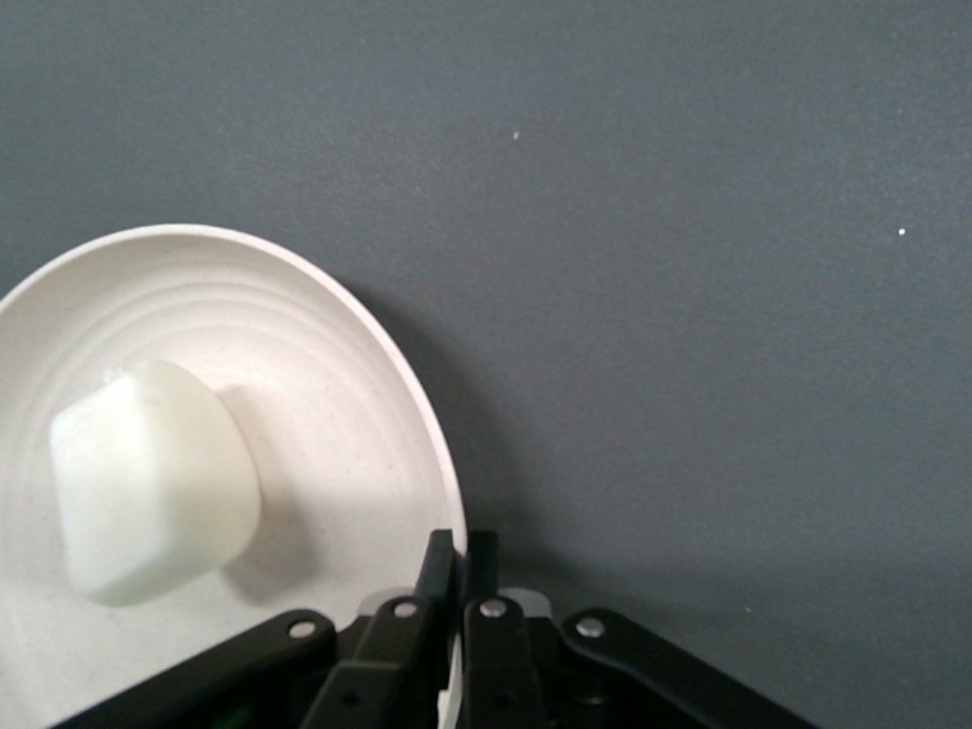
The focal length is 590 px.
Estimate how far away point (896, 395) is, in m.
0.155
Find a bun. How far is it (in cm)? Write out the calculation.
Position in the image: (152, 479)
Opposite edges: (102, 385), (189, 581)
Apparent span = √((189 - 102)² + (581 - 385)²) = 214 px
Actual span ≈ 5.8 cm
Depth = focal length × actual span / apparent span = 590 × 5.8 / 214 = 16.0 cm
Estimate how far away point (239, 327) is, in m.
0.183
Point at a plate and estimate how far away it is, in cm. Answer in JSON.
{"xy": [319, 380], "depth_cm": 18.2}
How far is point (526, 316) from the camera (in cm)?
17.5
